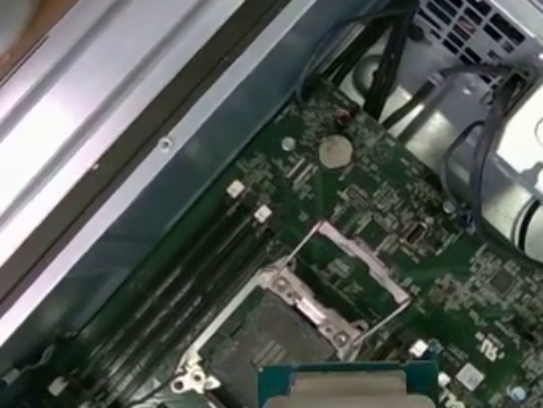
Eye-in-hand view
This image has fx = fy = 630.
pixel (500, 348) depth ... 14.0 inches
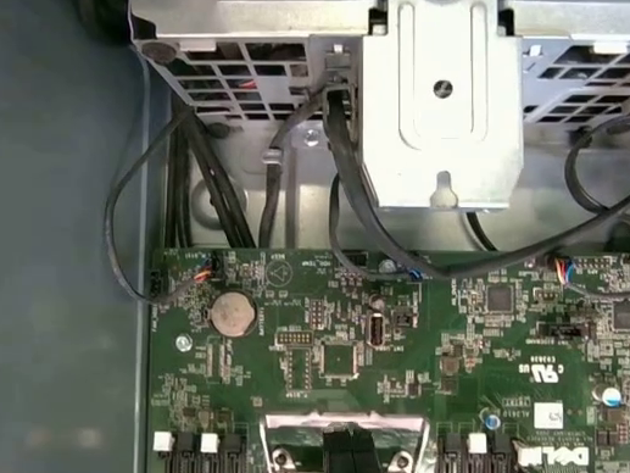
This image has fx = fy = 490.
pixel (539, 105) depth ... 8.2 inches
